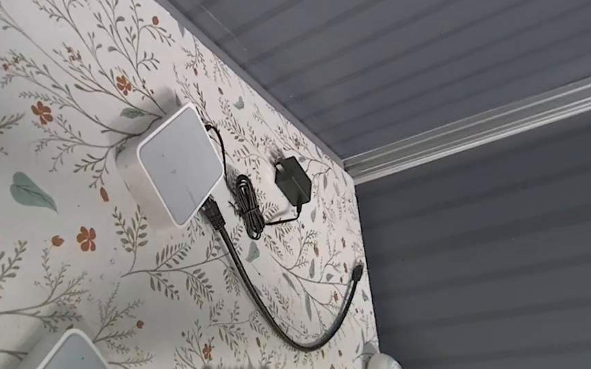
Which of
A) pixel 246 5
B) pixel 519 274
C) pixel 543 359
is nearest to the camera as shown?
pixel 246 5

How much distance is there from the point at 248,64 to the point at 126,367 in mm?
423

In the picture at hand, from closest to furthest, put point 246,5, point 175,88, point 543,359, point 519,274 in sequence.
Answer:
point 175,88 → point 246,5 → point 543,359 → point 519,274

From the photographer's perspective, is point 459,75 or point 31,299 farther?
point 459,75

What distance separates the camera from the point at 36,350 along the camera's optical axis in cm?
22.9

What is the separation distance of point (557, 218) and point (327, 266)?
364 millimetres

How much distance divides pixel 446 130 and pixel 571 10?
25.4 centimetres

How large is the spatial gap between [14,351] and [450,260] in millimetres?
712

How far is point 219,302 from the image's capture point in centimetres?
40.5

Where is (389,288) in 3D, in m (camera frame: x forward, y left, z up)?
(0.840, -0.160, -0.177)

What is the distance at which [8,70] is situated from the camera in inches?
10.63

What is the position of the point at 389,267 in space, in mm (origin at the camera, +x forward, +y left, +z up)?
(851, -160, -143)

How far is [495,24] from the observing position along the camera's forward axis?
2.067ft

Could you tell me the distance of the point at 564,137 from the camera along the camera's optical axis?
0.79m

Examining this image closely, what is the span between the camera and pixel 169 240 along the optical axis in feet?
1.20

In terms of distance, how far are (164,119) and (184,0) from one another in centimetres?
18.7

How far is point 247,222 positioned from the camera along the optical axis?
19.11 inches

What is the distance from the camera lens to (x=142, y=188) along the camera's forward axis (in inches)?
13.20

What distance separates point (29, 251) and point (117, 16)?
0.21 metres

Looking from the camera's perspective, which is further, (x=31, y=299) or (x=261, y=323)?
(x=261, y=323)

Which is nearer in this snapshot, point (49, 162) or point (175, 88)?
point (49, 162)

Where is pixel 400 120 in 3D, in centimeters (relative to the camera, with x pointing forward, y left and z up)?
(81.1, -16.5, 9.3)

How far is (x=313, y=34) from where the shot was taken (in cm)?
59.2
